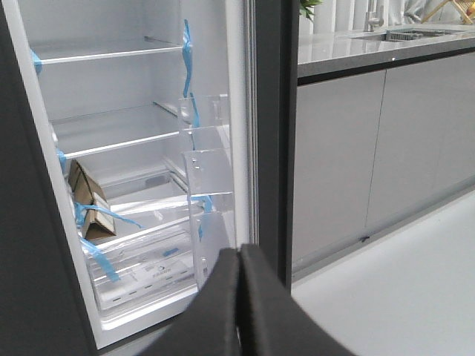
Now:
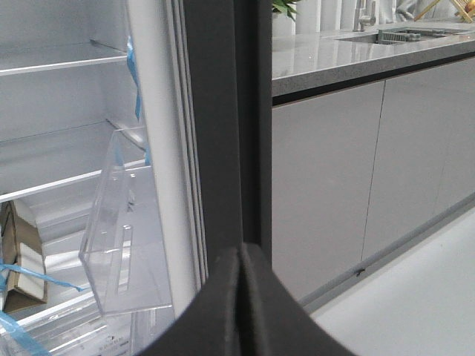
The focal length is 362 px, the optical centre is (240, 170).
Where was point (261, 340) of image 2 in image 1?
on the gripper
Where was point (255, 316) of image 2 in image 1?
on the gripper
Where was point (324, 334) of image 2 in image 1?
on the gripper
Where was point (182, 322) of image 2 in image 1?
on the gripper
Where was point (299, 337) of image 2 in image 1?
on the gripper
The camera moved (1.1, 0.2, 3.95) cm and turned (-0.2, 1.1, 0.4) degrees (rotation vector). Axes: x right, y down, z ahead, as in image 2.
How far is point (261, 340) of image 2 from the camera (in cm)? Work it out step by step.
Same point in image 1: it moves with the camera, so can't triangulate
Depth by eye ≈ 6.7 cm
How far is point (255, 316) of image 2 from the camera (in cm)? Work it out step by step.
Same point in image 1: it moves with the camera, so can't triangulate
Depth by eye ≈ 7.6 cm
